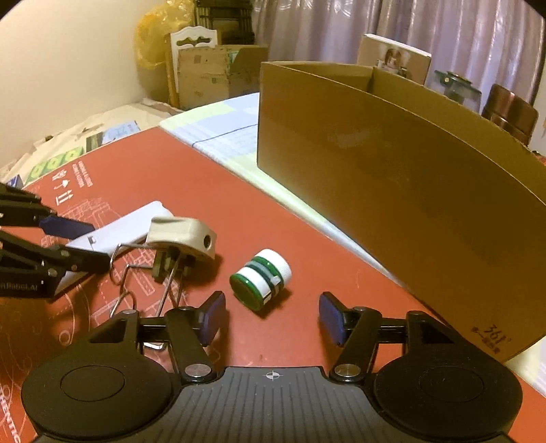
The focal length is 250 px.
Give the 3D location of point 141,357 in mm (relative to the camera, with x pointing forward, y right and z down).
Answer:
(58, -36, 33)

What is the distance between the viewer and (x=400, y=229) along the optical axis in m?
0.175

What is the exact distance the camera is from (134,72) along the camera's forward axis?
1.173 metres

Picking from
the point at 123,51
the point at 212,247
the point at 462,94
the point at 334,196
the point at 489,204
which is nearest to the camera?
the point at 489,204

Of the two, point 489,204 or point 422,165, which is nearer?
point 489,204

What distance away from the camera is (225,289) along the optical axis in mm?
183

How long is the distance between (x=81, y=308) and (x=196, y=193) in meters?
0.164

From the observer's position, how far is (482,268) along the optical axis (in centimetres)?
12.7

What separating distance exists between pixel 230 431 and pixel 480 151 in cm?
37.1

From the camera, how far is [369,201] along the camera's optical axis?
0.622ft

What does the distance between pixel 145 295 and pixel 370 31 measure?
1.504m

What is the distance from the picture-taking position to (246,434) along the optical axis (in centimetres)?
3.8

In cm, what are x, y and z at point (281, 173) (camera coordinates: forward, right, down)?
(26.6, 0.9, -6.7)

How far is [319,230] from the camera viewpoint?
0.774 ft

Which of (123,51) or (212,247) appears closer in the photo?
(212,247)

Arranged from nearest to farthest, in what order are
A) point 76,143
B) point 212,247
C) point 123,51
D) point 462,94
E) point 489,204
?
point 489,204
point 212,247
point 462,94
point 76,143
point 123,51

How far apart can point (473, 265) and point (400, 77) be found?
289 millimetres

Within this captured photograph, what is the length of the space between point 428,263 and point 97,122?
5.148ft

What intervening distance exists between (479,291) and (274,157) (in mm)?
229

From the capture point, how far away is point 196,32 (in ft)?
3.423

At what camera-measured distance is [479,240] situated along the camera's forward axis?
0.123m

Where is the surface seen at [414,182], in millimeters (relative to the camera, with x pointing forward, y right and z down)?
(149, 94, -36)
